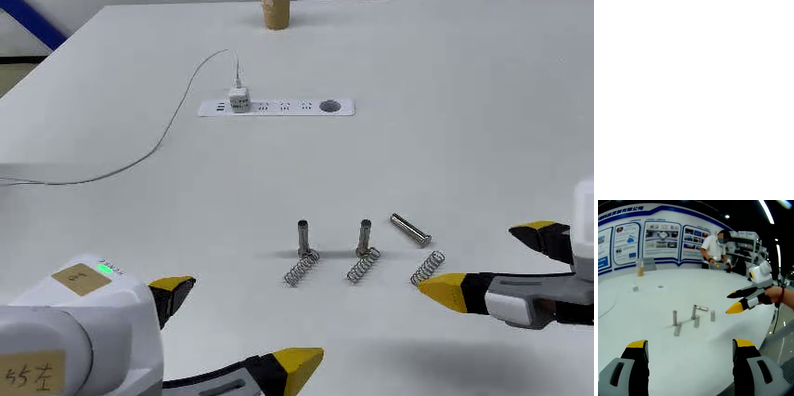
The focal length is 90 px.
Depth reading at pixel column 660, row 272 in cm? Round it. Just the number.
91
Depth reading at pixel column 685, row 260 in cm? Round it. Just the number.
233
I'd like the distance from the camera to pixel column 698, row 240. Measure in cm. Round it. Just the number.
220
So how far is pixel column 685, row 260 from pixel column 739, row 324 in cm? Round it. Just the number.
238
Find out if pixel column 619, row 274 is farther than 300 centimeters from the camera
(yes/no)
no
I want to know how far pixel column 690, row 244 is from the camera. Measure in cm. Round it. Just the number.
215
